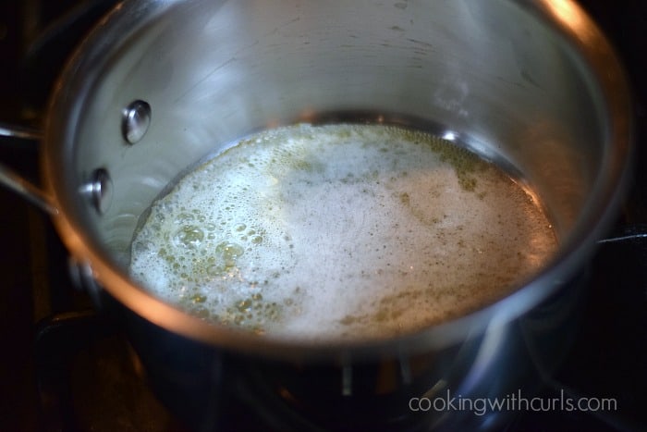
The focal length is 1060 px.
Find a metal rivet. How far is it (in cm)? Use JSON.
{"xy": [99, 191], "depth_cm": 35.8}
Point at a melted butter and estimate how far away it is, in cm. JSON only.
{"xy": [341, 232], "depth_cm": 40.2}
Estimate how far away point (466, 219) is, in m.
0.407
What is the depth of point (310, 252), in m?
0.394
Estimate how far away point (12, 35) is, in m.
0.420
